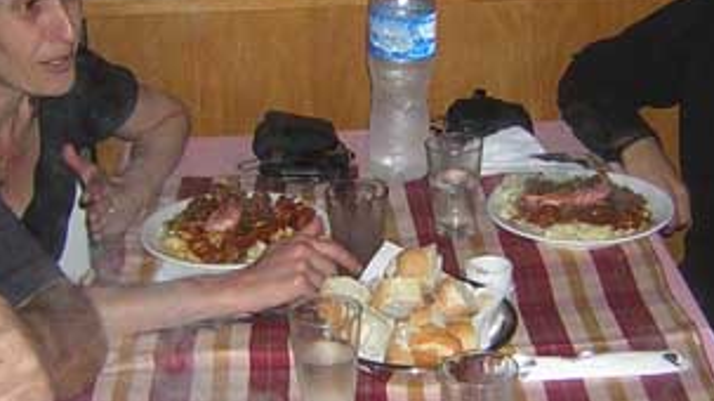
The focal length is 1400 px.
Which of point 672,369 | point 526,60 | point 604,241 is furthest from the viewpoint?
point 526,60

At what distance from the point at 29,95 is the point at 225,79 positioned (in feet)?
2.22

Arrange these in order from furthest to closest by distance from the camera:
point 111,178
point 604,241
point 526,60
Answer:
point 526,60 > point 111,178 > point 604,241

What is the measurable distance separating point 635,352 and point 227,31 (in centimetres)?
145

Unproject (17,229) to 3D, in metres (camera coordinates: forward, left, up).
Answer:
(2.01, 0.48, -0.04)

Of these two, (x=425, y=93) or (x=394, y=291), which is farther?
(x=425, y=93)

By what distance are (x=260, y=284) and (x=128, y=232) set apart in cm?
40

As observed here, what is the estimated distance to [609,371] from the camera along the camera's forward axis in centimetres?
179

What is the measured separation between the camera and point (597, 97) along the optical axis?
2.73 meters

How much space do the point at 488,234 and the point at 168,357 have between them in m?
0.63

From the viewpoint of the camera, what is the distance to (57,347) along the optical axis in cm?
182

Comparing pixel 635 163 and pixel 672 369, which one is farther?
pixel 635 163

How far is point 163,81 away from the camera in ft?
10.0

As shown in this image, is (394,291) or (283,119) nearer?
(394,291)

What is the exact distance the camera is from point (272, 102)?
3.10 m

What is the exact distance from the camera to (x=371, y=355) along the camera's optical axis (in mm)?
1843

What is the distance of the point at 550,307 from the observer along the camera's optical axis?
79.2 inches

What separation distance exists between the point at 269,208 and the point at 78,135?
56cm

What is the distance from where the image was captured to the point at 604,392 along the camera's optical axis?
5.79 ft

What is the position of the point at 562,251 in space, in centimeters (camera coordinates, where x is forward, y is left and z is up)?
(219, -32, -8)

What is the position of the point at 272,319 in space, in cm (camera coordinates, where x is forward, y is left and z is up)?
(199, 12, -17)

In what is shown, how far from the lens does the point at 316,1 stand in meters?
2.99

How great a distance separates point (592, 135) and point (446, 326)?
3.06 ft
